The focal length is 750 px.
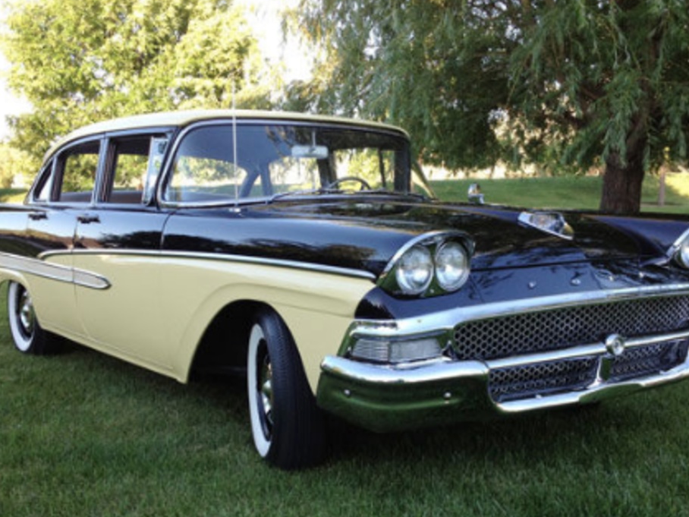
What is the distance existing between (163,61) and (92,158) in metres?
17.7

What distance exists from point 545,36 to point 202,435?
4.98 meters

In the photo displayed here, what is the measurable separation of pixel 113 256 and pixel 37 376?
1.27 meters

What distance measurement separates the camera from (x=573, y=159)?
751cm

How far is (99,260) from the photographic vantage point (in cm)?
397

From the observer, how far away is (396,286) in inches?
96.8

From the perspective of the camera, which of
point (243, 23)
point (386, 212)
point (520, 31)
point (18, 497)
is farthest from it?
point (243, 23)

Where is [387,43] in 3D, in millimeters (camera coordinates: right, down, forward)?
(425, -2131, 7464)

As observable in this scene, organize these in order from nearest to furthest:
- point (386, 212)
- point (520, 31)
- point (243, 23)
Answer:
point (386, 212) → point (520, 31) → point (243, 23)

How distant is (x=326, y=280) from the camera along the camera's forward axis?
265 cm

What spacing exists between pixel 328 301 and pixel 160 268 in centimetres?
120

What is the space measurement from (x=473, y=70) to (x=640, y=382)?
565 cm

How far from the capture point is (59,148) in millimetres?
5084

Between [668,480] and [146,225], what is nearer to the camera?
[668,480]

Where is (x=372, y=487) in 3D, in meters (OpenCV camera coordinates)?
(0.10, 0.85, 2.76)

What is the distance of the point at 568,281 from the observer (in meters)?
2.78

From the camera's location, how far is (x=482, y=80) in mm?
8078

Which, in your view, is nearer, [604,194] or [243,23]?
[604,194]

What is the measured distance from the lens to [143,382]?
4.48 meters

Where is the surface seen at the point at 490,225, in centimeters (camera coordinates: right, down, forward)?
(60, -14, 308)

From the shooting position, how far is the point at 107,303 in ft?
12.9

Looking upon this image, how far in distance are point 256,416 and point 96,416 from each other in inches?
41.3

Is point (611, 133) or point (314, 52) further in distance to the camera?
point (314, 52)
